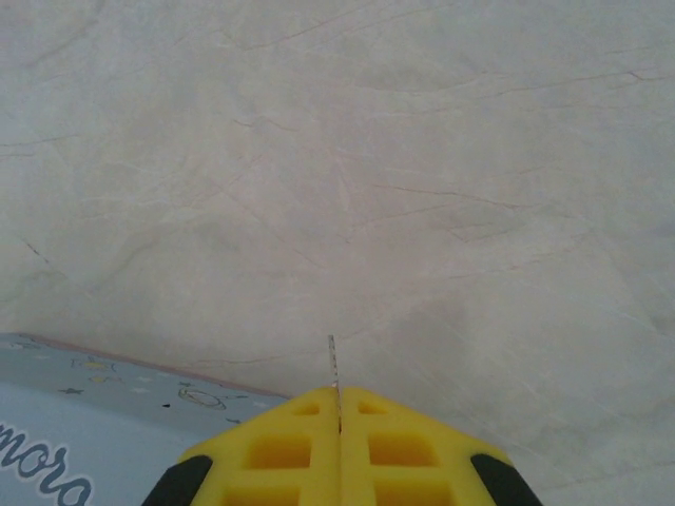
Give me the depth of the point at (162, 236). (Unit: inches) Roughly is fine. approximately 7 inches
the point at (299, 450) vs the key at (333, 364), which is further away the key at (333, 364)
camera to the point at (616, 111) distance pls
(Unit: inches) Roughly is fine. approximately 6 inches
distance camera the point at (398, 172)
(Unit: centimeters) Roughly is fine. approximately 17 centimeters
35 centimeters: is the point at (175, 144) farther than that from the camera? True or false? false
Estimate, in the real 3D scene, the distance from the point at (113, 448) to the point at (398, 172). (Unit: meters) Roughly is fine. approximately 0.13 meters
